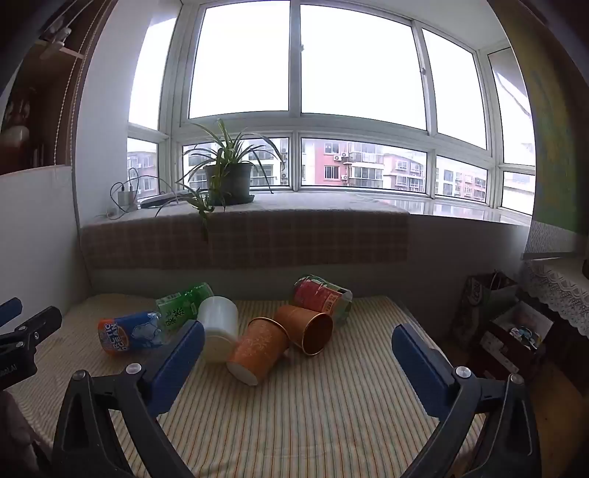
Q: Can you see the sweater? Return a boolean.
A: False
